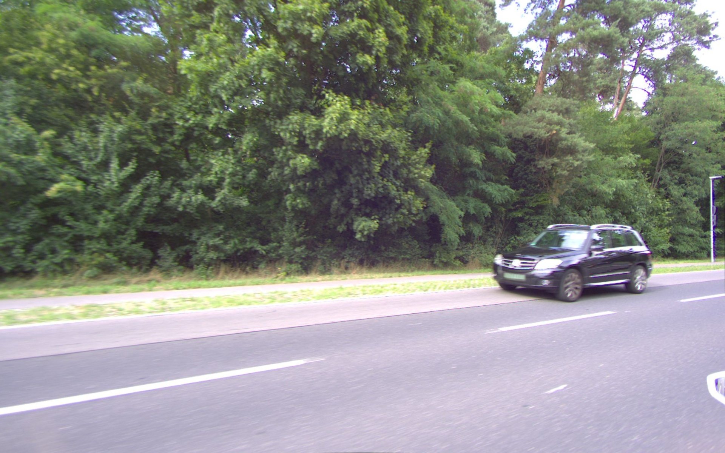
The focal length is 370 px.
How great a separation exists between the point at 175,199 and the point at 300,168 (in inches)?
163

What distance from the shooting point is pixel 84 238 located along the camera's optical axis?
36.6 feet

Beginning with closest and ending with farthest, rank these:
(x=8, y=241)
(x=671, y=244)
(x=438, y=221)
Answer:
(x=8, y=241) < (x=438, y=221) < (x=671, y=244)

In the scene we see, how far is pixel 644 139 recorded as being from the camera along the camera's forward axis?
99.6 feet

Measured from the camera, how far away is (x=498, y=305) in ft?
23.6

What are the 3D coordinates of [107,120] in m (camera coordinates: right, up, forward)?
(-7.65, 3.11, 11.04)

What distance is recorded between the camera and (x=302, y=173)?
40.9 feet

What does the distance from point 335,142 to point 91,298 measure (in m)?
7.18

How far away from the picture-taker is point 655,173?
27.4 m

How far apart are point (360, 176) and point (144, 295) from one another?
6.79 metres

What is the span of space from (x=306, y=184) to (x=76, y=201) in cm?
657

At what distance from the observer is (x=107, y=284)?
10.5 meters

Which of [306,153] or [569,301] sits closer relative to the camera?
[569,301]

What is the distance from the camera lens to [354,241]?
1507 centimetres

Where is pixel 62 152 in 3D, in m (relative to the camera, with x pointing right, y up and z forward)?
(-9.32, 2.28, 11.44)

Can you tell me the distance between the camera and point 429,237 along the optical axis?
18324mm

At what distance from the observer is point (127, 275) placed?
1124cm

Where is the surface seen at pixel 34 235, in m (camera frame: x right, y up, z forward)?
(-9.53, -0.18, 10.70)

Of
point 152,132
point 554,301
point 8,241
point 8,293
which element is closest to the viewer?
point 554,301

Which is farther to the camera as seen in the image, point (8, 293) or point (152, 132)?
point (152, 132)

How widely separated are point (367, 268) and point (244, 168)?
230 inches

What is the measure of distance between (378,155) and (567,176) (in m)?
12.3

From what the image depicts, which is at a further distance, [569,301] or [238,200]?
[238,200]
